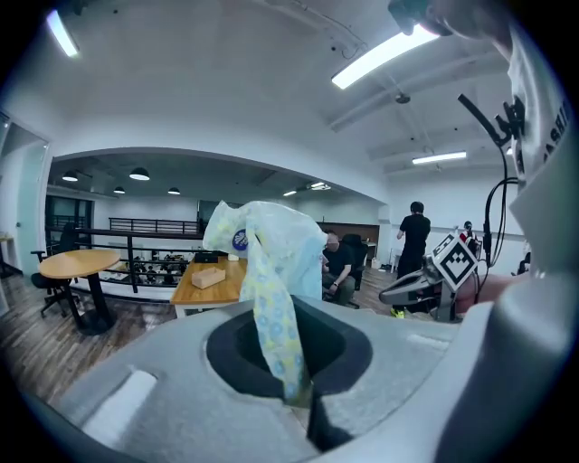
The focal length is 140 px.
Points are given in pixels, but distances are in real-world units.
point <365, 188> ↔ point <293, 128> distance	2.44 m
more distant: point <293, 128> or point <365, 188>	point <365, 188>
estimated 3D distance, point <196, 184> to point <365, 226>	7.73 m
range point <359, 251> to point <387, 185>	3.80 m
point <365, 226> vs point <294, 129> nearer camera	point <294, 129>
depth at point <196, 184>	5.74 m
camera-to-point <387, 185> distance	4.07 m
